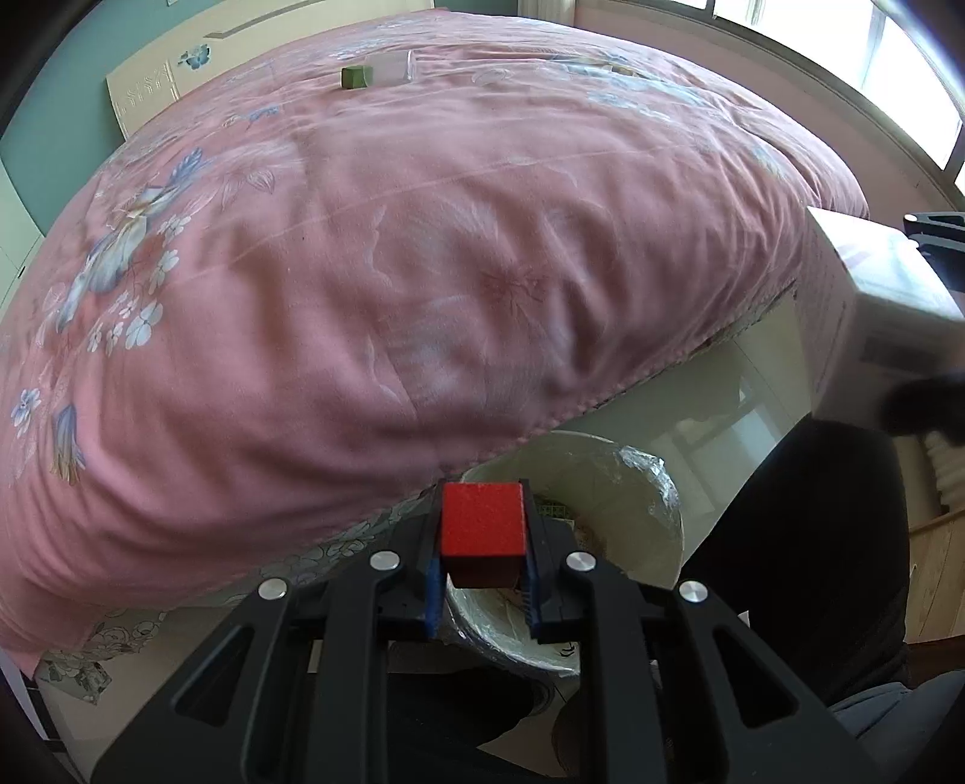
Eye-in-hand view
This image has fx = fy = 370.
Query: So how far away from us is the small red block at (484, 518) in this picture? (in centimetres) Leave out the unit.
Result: 8.6
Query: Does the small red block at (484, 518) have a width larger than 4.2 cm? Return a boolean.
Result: false
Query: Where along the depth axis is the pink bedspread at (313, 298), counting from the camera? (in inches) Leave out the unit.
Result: 5.9
